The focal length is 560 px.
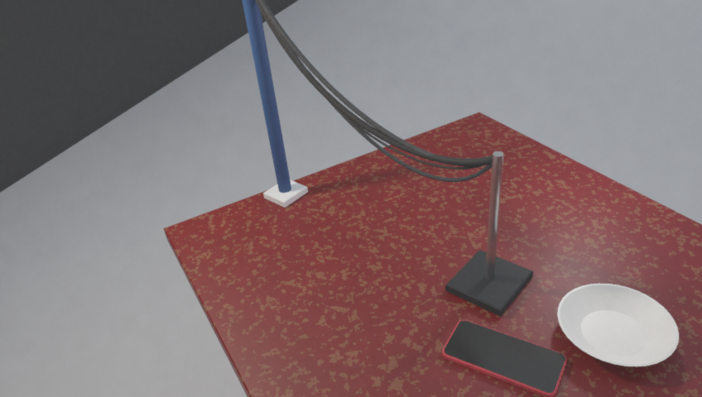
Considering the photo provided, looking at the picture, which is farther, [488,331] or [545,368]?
[488,331]

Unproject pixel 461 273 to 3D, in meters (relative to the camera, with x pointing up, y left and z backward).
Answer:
(-0.114, -0.168, -0.855)

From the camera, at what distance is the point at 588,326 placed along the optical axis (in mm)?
764

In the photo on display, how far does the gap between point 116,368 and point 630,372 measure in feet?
4.541

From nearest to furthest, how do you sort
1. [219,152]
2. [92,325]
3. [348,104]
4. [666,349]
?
[666,349], [348,104], [92,325], [219,152]

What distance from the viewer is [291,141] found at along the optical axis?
104.13 inches

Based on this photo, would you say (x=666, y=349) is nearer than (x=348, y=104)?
Yes

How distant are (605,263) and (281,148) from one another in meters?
0.577

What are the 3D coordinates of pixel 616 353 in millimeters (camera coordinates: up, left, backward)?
(-199, -340, -723)

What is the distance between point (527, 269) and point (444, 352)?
0.203 m

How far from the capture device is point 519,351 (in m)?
0.734

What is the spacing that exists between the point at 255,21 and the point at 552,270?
607 millimetres

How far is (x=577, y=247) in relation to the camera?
2.962ft

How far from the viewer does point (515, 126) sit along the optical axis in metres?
2.574

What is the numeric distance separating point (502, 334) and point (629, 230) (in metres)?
0.331

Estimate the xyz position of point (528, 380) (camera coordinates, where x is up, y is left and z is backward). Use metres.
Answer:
(-0.224, -0.219, -0.697)

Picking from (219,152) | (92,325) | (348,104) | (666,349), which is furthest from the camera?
(219,152)

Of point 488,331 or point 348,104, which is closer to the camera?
point 488,331

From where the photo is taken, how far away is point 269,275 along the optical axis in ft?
2.992

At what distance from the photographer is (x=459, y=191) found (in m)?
1.063

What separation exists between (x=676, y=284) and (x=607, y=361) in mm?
218

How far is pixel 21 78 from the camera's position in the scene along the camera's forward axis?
2.508 metres

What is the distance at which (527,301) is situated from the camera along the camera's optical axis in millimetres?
816
